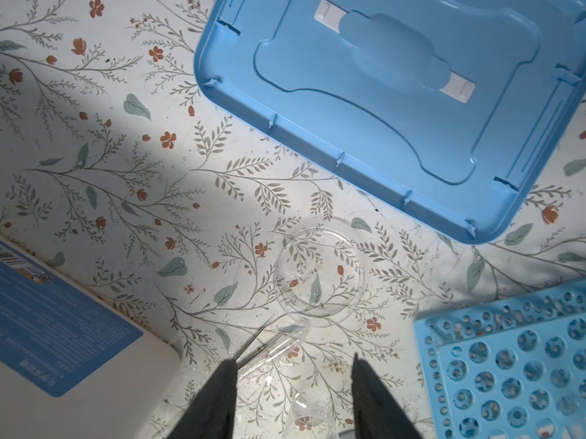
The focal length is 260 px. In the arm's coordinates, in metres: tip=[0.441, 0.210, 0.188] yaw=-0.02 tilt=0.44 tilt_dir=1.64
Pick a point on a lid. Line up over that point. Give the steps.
Lid: pixel (424, 97)
Where the gripper would land: (299, 272)
Gap right in the image ≈ 0.124 m
Gap up in the image ≈ 0.162 m
Image right, in the arm's axes = (cos(yaw), sin(yaw)) = (cos(-0.02), sin(-0.02)) = (1.000, -0.020)
Image up, in the arm's axes = (-sin(yaw), cos(yaw)) = (0.020, 1.000)
Move = gap right × image right + gap up × image up = 0.124 × (1.000, -0.020) + 0.162 × (0.020, 1.000) = (0.127, 0.160) m
Goal = tip + move = (0.441, 0.210) + (0.127, 0.160) = (0.568, 0.370) m
Length of the move = √(0.127² + 0.160²) = 0.204 m
Lined up before the move (within 0.02 m)? 0.204 ≥ 0.02, so no
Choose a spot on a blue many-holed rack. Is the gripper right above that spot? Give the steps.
Blue many-holed rack: pixel (581, 339)
Where the gripper would land: (299, 272)
Gap right in the image ≈ 0.227 m
Gap up in the image ≈ -0.039 m
Image right, in the arm's axes = (cos(yaw), sin(yaw)) = (cos(-0.02), sin(-0.02)) = (1.000, -0.020)
Image up, in the arm's axes = (-sin(yaw), cos(yaw)) = (0.020, 1.000)
Move = gap right × image right + gap up × image up = 0.227 × (1.000, -0.020) + (-0.039) × (0.020, 1.000) = (0.226, -0.044) m
Goal = tip + move = (0.441, 0.210) + (0.226, -0.044) = (0.667, 0.166) m
Length of the move = √(0.226² + (-0.044)²) = 0.230 m
Lined up (within 0.02 m)? 0.230 ≥ 0.02, so no
